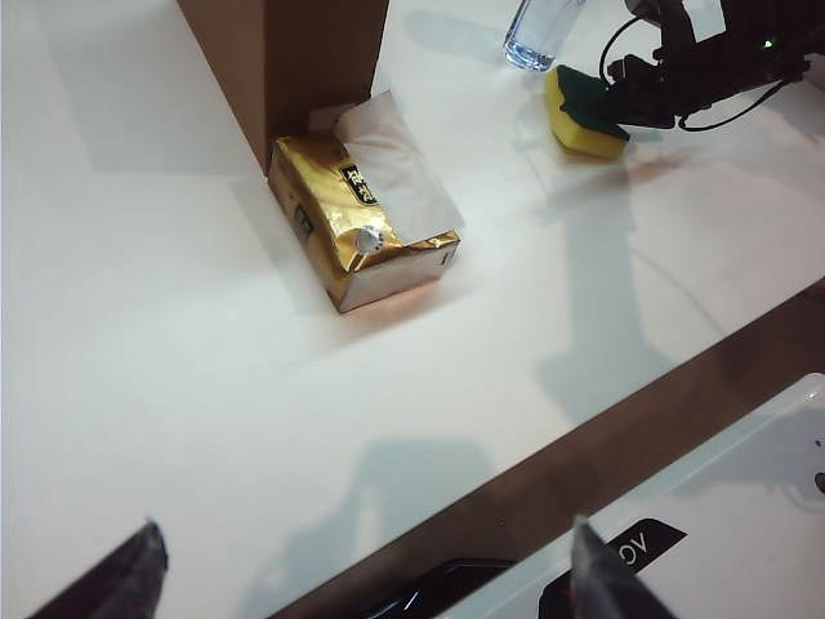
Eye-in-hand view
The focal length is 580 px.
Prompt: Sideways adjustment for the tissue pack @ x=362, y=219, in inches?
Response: left: 1.5 inches

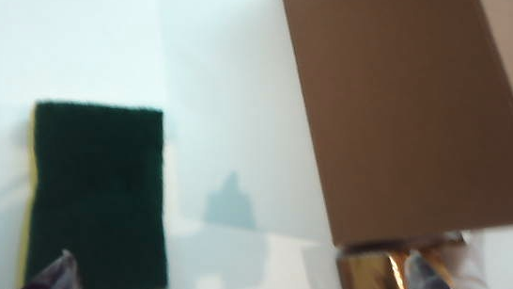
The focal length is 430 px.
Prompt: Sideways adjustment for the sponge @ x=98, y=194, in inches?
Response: left: 3.6 inches

